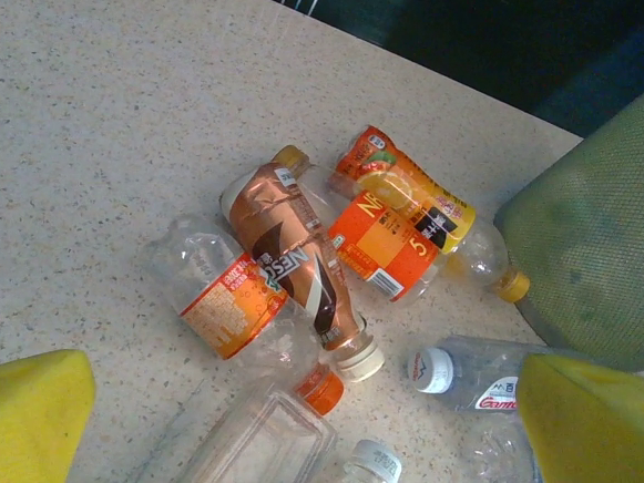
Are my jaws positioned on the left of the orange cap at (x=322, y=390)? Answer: Yep.
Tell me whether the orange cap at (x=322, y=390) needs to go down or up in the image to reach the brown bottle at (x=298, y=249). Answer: Up.
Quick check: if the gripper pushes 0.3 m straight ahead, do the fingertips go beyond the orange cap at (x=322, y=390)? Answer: Yep.
